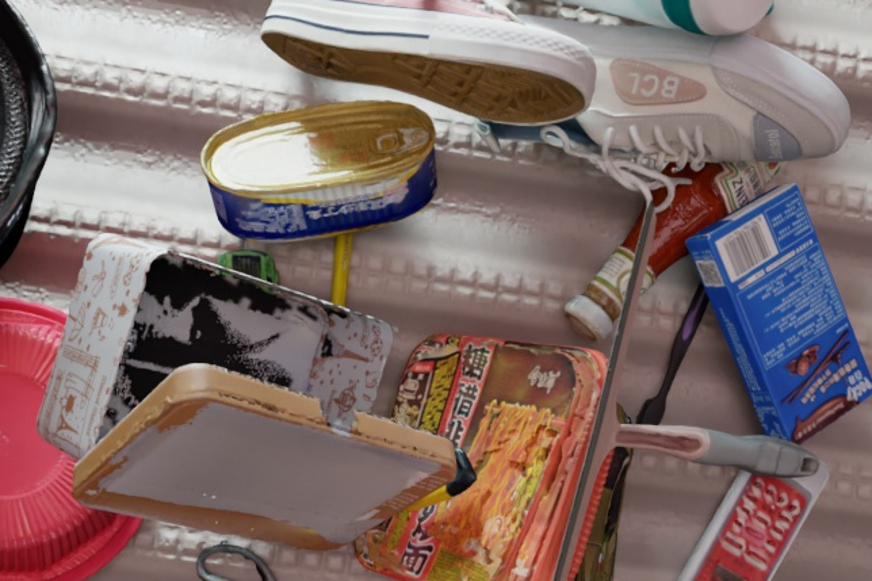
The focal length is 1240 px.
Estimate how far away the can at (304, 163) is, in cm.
79.6
